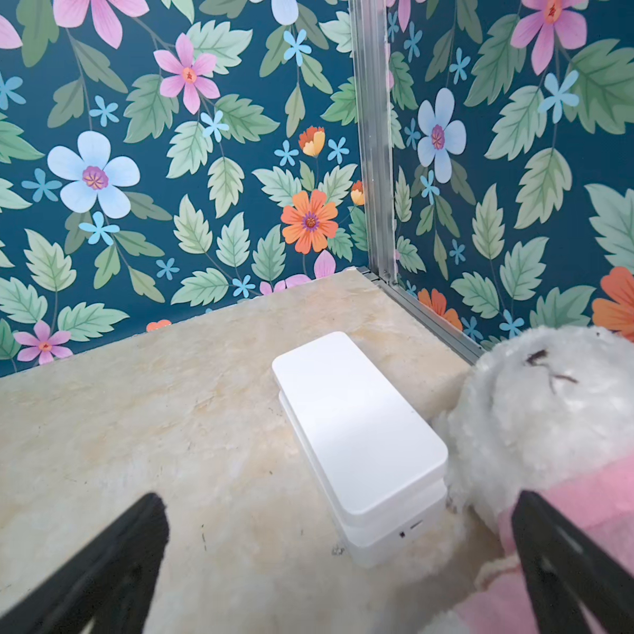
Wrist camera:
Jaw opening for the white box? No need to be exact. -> 7 centimetres.
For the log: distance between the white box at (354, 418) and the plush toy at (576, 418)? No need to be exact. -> 12 centimetres.
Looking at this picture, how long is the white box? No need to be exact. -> 15 centimetres.
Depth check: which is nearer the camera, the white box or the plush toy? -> The plush toy.
